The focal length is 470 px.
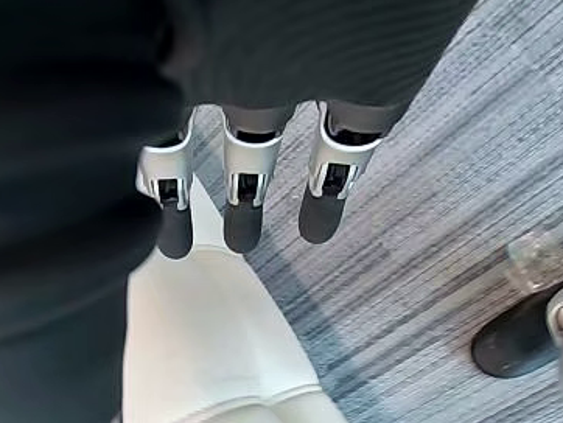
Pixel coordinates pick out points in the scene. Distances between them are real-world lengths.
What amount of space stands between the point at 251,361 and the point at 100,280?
16.26 inches

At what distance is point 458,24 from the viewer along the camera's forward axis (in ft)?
0.280

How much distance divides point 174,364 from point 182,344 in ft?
0.084

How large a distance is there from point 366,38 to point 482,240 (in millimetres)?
528

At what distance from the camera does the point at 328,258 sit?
62.6cm

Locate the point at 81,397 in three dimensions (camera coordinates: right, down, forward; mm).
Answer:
(-27, 25, 58)

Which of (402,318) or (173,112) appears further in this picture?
(402,318)

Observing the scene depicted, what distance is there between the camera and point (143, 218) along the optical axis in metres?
0.063

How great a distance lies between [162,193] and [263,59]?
80 mm

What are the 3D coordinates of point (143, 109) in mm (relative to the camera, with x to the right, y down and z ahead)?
(-17, -12, 59)

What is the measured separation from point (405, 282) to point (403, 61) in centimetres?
53.0

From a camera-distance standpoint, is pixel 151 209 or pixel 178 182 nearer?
pixel 151 209

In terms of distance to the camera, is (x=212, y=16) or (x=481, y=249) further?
(x=481, y=249)

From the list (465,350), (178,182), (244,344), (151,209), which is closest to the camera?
(151,209)

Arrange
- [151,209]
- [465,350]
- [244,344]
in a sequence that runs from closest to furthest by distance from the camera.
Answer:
[151,209] → [244,344] → [465,350]

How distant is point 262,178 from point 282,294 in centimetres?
49.0

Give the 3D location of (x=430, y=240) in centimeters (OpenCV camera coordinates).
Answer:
(17.1, 3.7, 58.3)

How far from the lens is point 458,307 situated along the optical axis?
566 mm

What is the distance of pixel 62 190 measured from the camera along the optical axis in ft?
0.169

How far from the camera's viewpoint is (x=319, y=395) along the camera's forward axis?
0.529 m

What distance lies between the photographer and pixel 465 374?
0.557 meters

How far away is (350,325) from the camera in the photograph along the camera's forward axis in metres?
0.610

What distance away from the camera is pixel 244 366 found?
0.423 meters
